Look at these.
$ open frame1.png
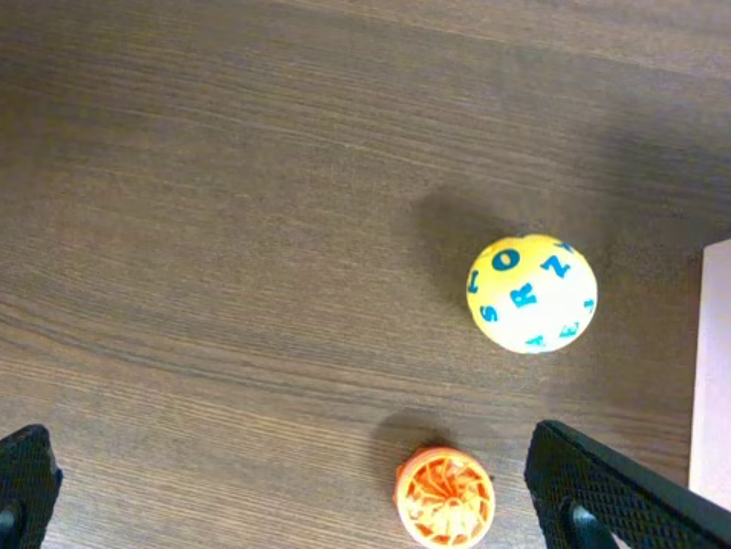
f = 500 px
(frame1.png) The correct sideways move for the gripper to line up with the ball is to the right.
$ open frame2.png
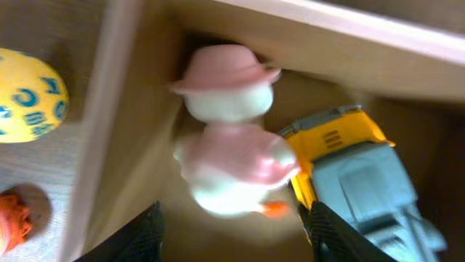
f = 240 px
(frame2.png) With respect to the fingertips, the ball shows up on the left side of the frame.
